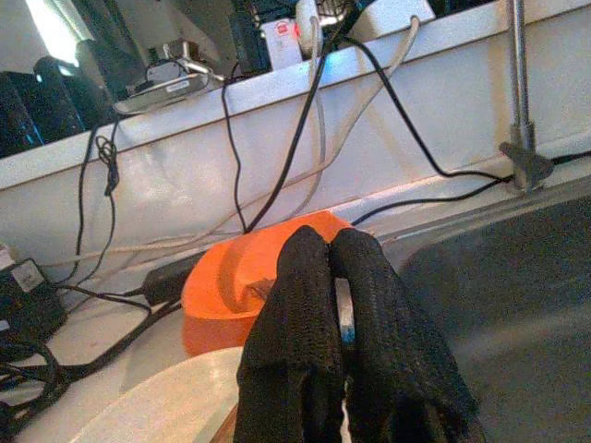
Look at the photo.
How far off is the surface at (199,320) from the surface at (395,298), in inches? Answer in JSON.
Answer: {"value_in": 12.0}
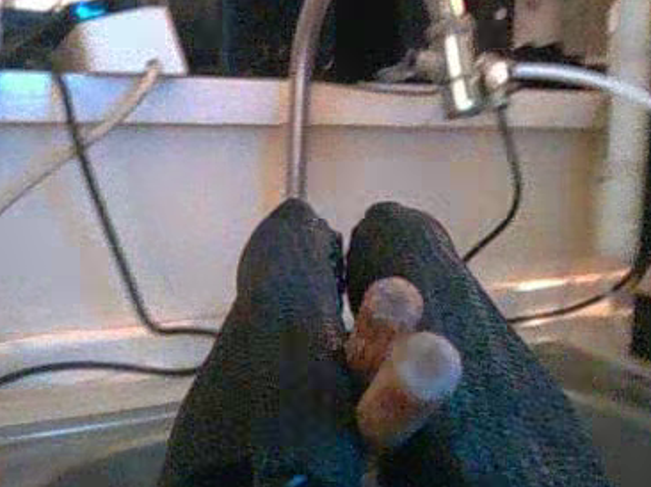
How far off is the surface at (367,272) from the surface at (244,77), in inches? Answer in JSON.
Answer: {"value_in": 19.1}
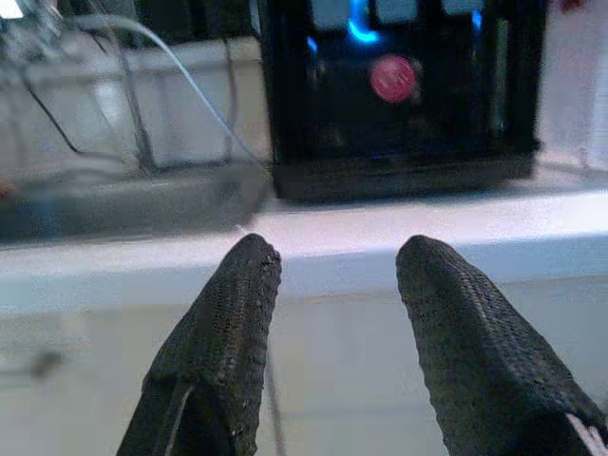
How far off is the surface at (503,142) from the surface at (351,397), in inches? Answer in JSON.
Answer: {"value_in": 12.3}
